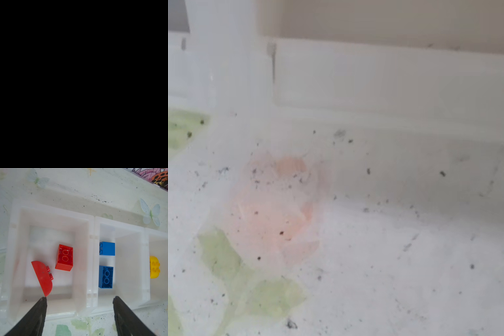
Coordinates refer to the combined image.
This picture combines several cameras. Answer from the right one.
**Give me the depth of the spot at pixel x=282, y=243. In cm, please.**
approximately 18.9cm

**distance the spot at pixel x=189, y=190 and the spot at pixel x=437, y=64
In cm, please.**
approximately 10.9cm

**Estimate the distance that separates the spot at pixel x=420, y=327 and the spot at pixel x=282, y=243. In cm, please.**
approximately 6.6cm

